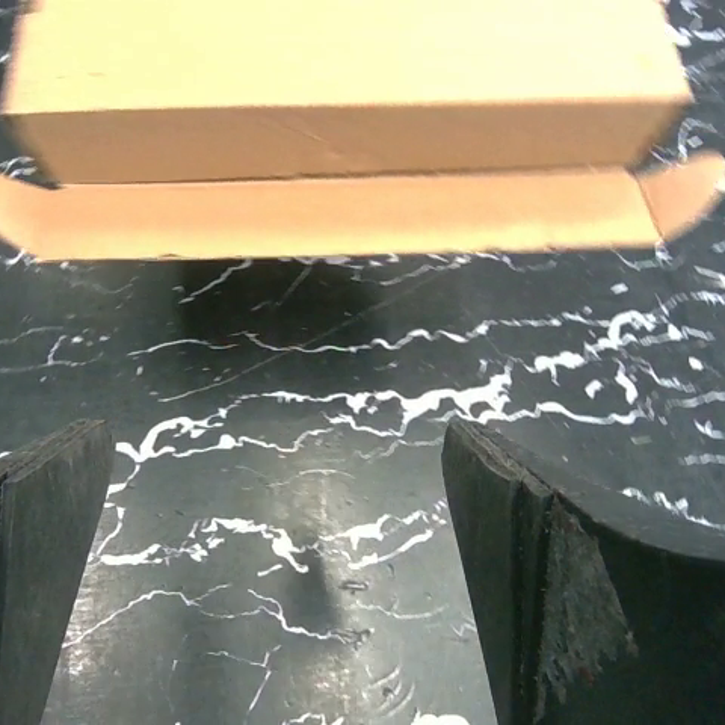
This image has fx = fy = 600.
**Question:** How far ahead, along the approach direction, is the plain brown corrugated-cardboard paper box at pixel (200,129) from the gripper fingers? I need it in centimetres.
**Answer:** The plain brown corrugated-cardboard paper box at pixel (200,129) is 8.4 centimetres ahead.

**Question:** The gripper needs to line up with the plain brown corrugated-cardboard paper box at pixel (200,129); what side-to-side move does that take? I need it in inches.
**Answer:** For the plain brown corrugated-cardboard paper box at pixel (200,129): 0.8 inches to the left.

